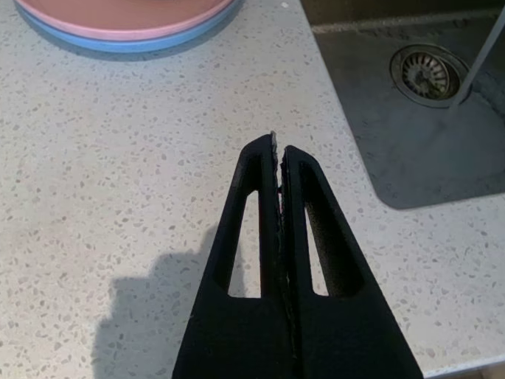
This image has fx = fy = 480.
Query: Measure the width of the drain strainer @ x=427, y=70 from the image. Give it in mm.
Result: 96 millimeters
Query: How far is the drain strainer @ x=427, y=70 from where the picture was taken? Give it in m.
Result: 0.658 meters
